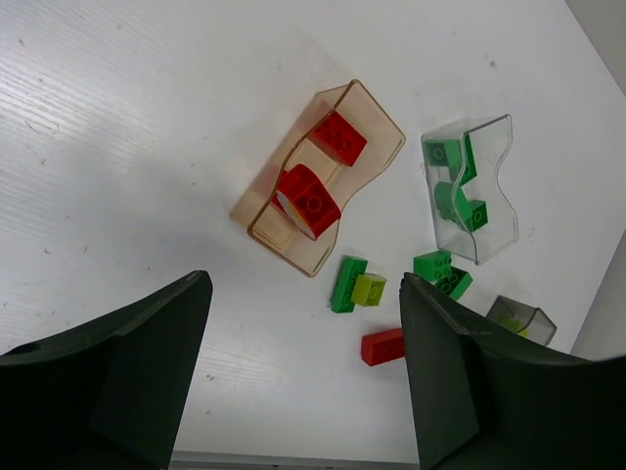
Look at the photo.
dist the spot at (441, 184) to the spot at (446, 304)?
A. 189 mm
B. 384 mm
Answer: B
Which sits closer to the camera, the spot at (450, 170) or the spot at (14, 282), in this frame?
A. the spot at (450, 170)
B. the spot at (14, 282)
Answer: B
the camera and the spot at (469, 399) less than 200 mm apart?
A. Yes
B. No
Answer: A
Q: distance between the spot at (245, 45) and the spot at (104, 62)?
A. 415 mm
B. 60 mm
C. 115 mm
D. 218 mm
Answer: C
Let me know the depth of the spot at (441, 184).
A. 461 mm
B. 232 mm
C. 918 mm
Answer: A
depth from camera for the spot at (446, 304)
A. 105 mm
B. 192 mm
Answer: A
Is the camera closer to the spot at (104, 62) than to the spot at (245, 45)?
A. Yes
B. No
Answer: A
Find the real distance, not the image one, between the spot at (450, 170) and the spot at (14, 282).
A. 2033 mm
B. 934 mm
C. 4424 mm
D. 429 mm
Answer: D
